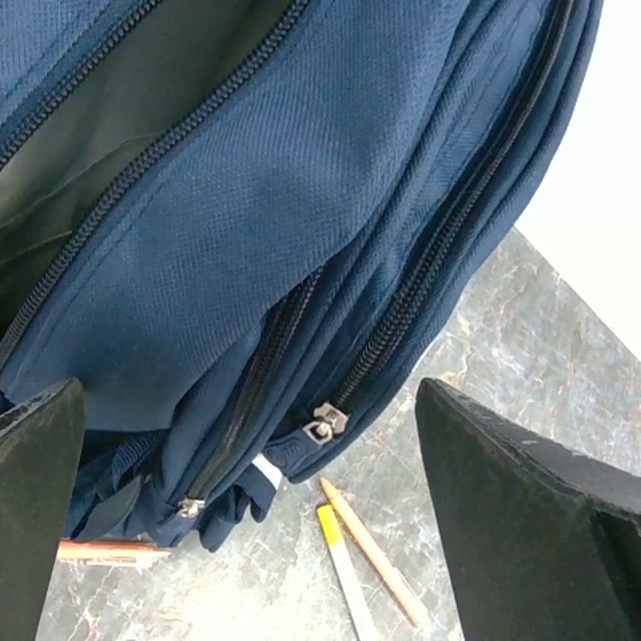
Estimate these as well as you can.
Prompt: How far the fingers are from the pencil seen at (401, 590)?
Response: 0.385 meters from the fingertips.

